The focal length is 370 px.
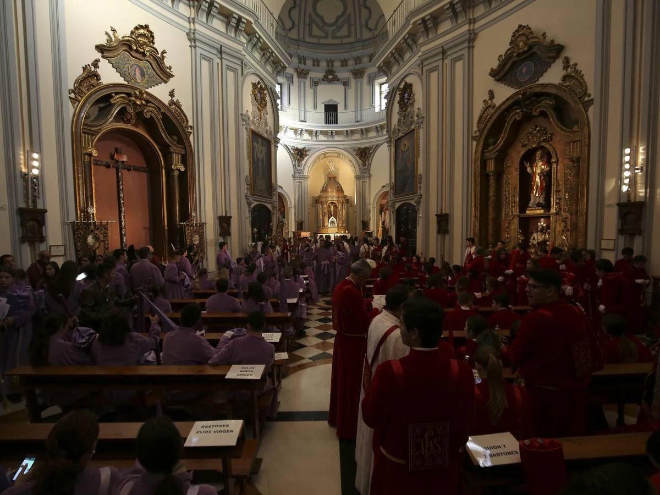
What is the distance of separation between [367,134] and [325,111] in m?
3.13

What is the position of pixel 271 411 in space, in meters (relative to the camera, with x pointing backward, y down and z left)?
(-4.35, 1.93, 0.69)

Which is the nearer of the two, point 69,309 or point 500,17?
point 69,309

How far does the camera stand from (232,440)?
2.24m

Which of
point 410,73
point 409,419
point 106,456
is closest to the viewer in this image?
point 409,419

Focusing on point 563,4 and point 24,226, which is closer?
point 24,226

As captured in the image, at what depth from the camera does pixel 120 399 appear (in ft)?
12.6

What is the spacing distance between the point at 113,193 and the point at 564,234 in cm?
1231

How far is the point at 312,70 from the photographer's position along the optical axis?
2300 cm

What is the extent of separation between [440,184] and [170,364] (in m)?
10.8

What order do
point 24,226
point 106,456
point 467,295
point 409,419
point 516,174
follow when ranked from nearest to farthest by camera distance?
1. point 409,419
2. point 106,456
3. point 467,295
4. point 24,226
5. point 516,174

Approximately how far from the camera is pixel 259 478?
3.33 meters

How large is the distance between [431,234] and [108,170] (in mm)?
10243

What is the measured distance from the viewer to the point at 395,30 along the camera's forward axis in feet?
50.3

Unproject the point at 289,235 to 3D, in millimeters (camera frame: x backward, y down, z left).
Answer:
(-23290, -777, 2531)

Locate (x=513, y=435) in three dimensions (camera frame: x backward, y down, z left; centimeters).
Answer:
(-243, 125, -122)

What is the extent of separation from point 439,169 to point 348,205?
40.4 ft

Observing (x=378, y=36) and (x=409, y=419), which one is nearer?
(x=409, y=419)

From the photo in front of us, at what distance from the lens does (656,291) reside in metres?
6.87

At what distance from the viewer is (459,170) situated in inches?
471

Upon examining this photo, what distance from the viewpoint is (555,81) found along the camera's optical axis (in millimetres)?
9271

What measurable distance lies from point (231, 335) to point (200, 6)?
11525 millimetres

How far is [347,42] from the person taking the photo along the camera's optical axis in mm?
23062
